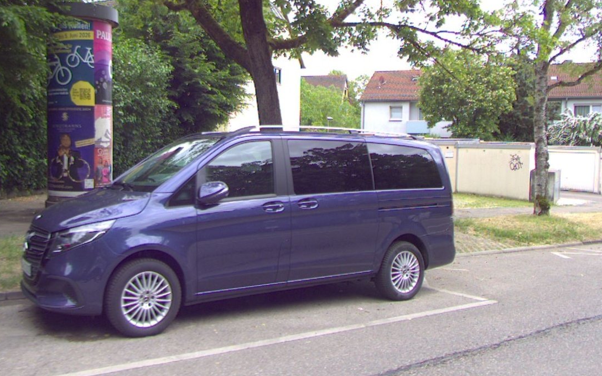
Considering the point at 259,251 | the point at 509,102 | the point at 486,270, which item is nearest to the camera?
the point at 259,251

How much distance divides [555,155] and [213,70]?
22611 millimetres

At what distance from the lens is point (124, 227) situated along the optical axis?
4.60m

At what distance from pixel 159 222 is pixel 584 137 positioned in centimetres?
3879

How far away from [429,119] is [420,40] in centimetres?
2957

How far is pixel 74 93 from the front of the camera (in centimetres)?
1044

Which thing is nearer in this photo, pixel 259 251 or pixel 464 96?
pixel 259 251

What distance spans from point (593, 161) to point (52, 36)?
1210 inches

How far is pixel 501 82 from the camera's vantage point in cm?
3947

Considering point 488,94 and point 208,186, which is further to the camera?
point 488,94

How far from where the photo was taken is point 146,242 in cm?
468

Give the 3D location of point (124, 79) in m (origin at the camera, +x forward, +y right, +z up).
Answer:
(16.17, -5.43, 3.22)

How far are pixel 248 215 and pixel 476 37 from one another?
879 centimetres

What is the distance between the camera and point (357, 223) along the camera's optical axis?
609 centimetres

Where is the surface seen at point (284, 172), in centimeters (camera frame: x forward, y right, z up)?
(563, -19, 15)

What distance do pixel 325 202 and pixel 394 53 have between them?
6729 mm

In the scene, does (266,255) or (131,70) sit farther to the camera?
(131,70)

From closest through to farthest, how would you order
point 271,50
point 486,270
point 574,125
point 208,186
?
point 208,186 < point 486,270 < point 271,50 < point 574,125

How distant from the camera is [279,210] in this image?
5.53 meters

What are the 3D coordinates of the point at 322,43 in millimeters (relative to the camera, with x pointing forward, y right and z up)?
(8865, 333, 2252)

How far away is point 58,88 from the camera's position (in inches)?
409

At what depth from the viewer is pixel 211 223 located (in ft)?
16.7

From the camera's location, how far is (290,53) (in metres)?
12.1
